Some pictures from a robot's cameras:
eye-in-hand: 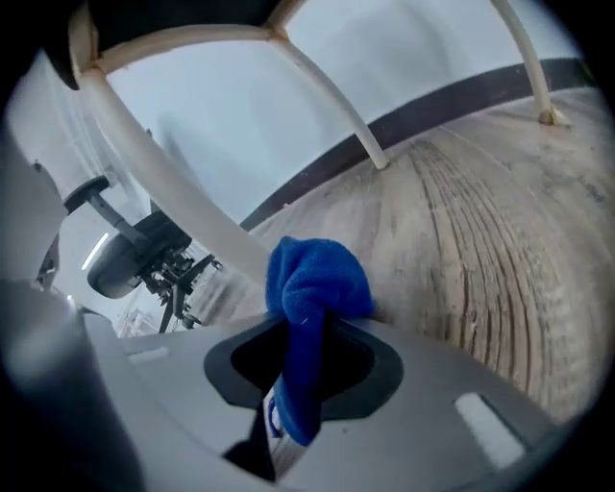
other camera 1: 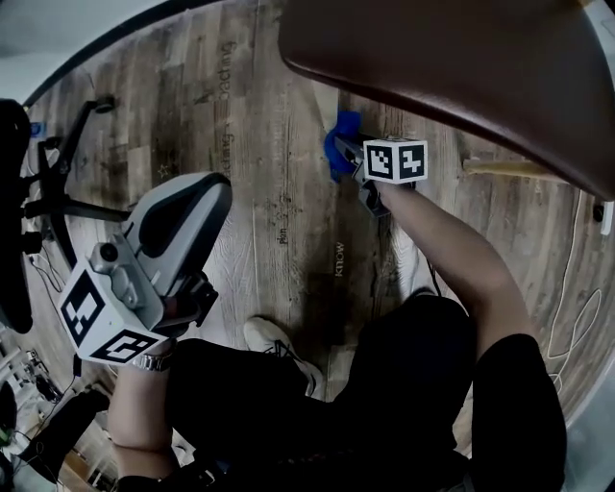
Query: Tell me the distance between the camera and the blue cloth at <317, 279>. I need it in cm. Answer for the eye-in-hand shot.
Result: 9.5 cm.
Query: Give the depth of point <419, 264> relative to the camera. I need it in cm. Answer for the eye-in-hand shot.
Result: 10.6 cm.
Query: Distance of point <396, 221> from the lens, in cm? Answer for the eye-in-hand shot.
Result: 15.8 cm.
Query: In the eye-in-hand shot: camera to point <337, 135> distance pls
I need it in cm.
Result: 36.4 cm.
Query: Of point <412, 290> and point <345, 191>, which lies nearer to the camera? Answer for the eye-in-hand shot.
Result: Point <412, 290>.
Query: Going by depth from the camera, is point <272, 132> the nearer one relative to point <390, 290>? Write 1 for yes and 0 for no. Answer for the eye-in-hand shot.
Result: 0
